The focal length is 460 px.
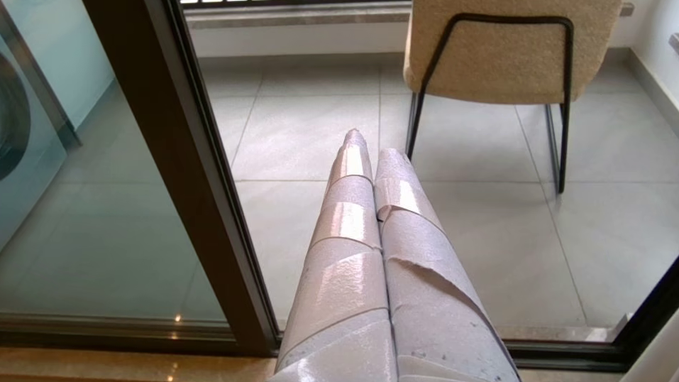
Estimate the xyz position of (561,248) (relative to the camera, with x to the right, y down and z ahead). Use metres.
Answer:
(0.715, 0.186, 1.492)

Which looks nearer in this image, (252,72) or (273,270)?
(273,270)

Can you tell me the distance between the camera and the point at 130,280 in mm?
1069

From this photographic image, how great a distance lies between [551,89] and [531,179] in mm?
408

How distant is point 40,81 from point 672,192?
6.208ft

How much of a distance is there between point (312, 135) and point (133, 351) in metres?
1.082

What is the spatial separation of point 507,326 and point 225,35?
1.812m

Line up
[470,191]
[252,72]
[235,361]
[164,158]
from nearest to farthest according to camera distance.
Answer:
[164,158] < [235,361] < [470,191] < [252,72]

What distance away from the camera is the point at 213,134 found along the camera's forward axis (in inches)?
30.27

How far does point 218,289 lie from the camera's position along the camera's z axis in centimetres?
101.0

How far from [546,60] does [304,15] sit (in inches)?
47.47

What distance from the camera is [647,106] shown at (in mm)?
2012

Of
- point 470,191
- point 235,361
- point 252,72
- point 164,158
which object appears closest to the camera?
point 164,158

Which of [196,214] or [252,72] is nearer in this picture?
[196,214]

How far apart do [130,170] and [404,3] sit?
1.749 metres

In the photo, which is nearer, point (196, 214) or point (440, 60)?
point (196, 214)

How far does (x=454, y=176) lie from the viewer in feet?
5.750

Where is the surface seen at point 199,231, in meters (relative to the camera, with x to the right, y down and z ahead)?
(-0.265, 0.078, 0.871)

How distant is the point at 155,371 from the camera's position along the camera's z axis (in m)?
1.202

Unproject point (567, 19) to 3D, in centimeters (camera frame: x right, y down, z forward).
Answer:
(59.4, -44.6, 122.6)

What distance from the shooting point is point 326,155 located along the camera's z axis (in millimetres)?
1855

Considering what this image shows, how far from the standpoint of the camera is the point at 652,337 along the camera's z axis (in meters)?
1.058

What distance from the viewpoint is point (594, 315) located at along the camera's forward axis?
1.314 metres
